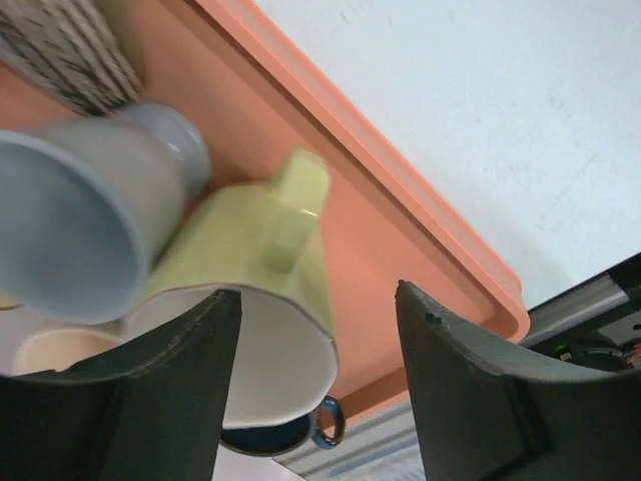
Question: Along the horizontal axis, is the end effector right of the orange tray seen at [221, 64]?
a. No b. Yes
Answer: b

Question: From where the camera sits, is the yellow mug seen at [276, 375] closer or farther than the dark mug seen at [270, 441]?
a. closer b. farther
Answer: a

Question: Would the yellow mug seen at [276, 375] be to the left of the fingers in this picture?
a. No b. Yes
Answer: b

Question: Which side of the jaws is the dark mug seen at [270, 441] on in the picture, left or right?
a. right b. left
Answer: b

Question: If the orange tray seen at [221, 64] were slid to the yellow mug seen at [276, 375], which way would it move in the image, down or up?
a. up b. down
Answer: b

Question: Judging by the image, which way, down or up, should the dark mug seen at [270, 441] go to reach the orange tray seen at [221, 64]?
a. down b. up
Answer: b

